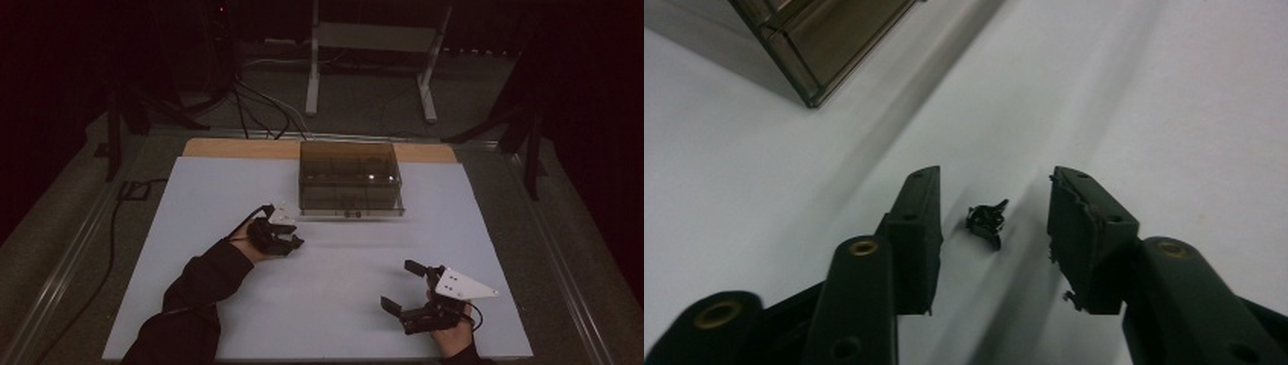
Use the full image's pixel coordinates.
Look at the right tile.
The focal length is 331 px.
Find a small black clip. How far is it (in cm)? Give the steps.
Position in the image: (989, 224)
Edge pixels: (966, 219), (1004, 225)
Size in the image = sqrt((1004 - 966)^2 + (225 - 219)^2) = 38 px
Real size: about 1.3 cm
Depth = focal length * real size / size in the image = 331 * 1.3 / 38 = 11.3 cm
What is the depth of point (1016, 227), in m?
0.11
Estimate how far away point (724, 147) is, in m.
0.13
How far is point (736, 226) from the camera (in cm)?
11.9
